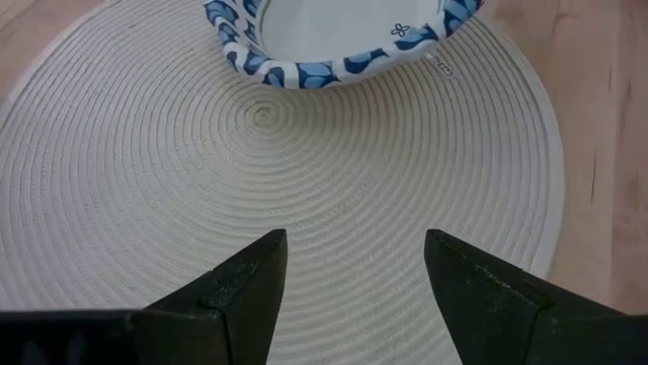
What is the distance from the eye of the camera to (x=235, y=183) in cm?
19.9

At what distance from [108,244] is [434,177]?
0.193 meters

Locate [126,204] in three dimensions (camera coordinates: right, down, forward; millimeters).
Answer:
(-120, 11, 194)

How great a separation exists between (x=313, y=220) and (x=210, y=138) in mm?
88

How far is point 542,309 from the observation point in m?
0.058

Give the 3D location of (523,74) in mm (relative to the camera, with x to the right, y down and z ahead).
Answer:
(138, -78, 227)

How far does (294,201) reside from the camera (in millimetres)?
193

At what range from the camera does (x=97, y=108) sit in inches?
8.83

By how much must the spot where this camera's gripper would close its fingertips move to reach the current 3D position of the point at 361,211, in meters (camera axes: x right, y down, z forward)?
(0.010, -0.004, 0.080)

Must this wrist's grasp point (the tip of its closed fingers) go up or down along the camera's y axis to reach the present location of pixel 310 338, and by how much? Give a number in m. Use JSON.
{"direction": "down", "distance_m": 0.057}

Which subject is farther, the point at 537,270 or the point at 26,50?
the point at 26,50

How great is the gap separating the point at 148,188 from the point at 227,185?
0.048 meters

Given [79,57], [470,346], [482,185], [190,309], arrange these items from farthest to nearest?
[79,57] → [482,185] → [470,346] → [190,309]

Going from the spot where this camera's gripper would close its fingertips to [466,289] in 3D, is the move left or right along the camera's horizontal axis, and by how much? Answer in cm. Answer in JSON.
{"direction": "right", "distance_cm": 2.4}

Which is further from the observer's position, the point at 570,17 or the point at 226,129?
the point at 570,17

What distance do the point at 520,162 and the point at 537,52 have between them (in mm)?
97

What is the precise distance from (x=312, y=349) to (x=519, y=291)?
12.2cm

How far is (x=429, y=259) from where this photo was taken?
0.335 feet

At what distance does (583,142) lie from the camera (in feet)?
0.674

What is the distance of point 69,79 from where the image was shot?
236 mm

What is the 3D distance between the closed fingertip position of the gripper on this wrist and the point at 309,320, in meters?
0.078

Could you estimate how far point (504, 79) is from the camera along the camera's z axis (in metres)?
0.228

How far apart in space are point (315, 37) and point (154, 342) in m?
0.247

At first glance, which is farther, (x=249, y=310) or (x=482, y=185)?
(x=482, y=185)

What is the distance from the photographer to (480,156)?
0.663ft

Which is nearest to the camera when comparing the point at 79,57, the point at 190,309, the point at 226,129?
the point at 190,309

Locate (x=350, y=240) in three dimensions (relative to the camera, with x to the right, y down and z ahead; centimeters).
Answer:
(1.3, 3.0, 18.3)
